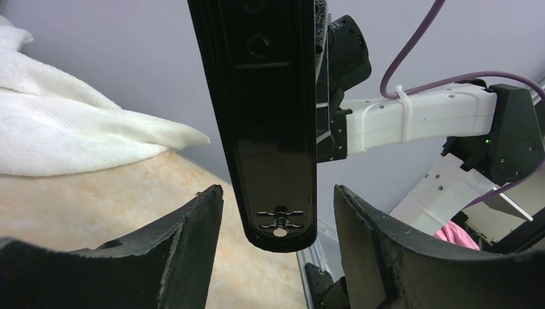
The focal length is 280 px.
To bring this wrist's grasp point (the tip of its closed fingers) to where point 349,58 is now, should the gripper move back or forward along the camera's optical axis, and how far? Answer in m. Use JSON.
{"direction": "forward", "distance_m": 0.139}

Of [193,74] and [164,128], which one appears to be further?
[193,74]

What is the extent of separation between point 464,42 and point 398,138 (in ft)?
1.476

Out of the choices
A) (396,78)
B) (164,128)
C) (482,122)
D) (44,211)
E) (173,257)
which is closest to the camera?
(173,257)

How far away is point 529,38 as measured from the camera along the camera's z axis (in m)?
0.627

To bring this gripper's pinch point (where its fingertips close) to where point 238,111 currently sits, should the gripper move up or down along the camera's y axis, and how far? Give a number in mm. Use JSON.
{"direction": "up", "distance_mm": 33}

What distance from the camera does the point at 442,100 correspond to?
0.331 metres

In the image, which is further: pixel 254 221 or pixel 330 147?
pixel 330 147

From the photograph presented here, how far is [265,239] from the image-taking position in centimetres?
13.4

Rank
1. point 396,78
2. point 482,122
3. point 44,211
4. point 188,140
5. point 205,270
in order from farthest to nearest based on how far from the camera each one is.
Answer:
point 396,78, point 188,140, point 482,122, point 44,211, point 205,270

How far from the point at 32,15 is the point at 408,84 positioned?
2.590 ft

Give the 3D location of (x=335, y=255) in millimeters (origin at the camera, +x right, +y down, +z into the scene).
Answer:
(146, 254, 695)

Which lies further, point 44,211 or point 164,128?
point 164,128

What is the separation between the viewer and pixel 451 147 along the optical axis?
0.399 meters

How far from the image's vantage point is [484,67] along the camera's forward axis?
2.126 ft

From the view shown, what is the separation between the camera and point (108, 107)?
1.548 feet

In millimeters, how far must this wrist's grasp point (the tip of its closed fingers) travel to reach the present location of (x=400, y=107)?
250

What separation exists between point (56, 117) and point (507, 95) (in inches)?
23.06

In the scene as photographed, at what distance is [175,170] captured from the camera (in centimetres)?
53.3

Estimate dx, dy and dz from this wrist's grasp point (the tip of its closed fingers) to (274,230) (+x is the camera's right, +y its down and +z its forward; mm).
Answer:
(-1, 16, -19)

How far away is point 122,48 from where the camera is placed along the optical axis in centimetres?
56.3

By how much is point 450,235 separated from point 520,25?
0.494 m

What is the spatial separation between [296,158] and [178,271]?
2.13 inches

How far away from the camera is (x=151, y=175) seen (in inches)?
18.80

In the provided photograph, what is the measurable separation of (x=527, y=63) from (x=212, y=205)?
0.853 metres

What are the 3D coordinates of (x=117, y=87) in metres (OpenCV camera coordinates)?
(-0.343, -0.145, 0.593)

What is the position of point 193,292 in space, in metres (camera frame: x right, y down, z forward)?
(-0.029, 0.049, 0.097)
